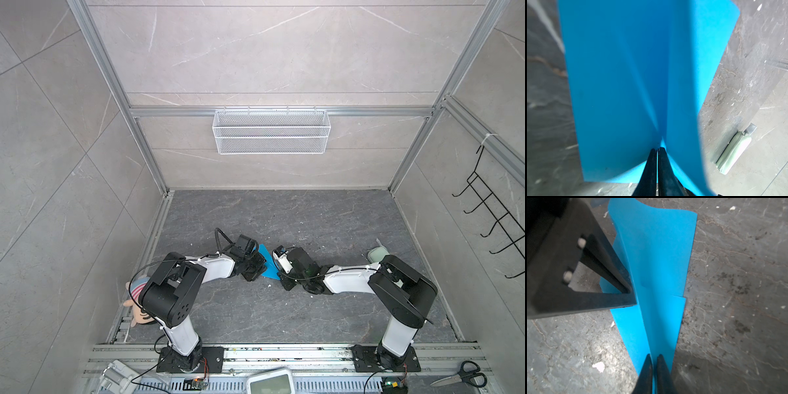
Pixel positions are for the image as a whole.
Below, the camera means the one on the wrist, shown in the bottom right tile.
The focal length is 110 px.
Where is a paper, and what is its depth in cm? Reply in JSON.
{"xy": [657, 266], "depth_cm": 12.3}
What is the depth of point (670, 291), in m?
0.113
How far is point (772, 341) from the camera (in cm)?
9.1
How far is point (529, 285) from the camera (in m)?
0.044
